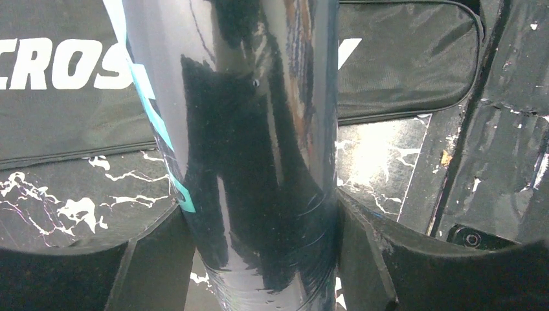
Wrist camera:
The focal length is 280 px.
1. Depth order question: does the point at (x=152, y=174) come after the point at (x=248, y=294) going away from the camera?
yes
